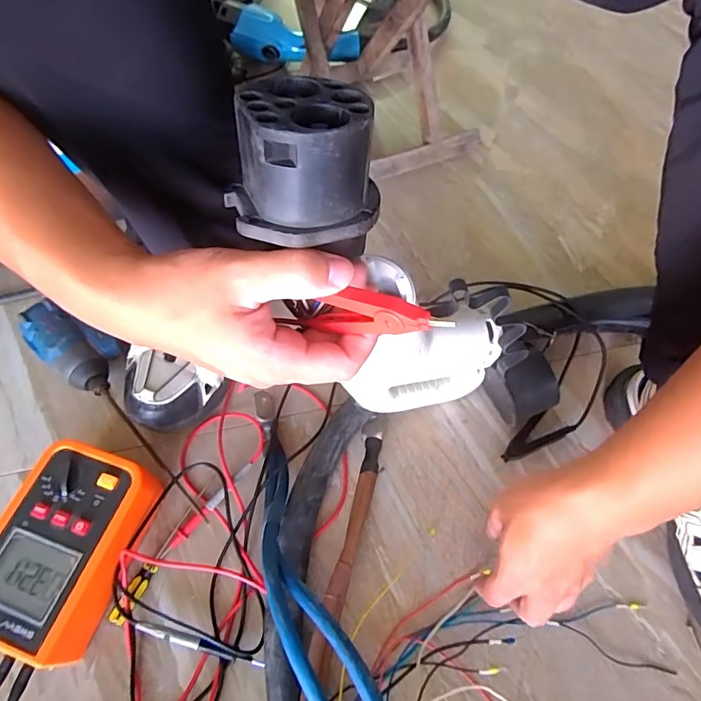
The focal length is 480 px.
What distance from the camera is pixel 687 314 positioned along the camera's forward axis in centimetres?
31.2

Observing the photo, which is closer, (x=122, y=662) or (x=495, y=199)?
(x=122, y=662)

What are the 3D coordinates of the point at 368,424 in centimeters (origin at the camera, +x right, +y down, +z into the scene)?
(1.9, 7.6, 49.0)

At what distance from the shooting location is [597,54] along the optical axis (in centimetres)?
84.5

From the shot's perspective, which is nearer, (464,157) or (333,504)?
(333,504)

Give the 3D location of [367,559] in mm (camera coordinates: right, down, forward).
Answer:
(16, 193, 443)

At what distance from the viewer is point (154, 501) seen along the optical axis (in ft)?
1.460

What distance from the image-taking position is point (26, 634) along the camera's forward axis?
1.204ft

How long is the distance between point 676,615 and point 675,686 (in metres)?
0.054

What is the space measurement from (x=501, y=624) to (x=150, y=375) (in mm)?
391

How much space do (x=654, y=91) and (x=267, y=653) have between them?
946 millimetres

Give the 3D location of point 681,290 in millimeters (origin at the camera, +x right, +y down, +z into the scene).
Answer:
(213, -39, 308)

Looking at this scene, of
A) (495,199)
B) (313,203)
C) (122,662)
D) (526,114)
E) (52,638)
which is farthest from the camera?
(526,114)

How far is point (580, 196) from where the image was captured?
0.664m

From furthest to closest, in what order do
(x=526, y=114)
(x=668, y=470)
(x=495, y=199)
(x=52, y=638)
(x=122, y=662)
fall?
(x=526, y=114), (x=495, y=199), (x=122, y=662), (x=52, y=638), (x=668, y=470)

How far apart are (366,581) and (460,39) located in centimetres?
88.9

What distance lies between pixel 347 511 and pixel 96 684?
0.824 ft

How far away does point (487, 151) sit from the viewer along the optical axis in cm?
71.4

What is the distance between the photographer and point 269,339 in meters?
0.240

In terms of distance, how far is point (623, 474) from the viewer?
261 mm

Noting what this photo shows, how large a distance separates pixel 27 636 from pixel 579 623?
451 mm

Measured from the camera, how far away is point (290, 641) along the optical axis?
1.082ft
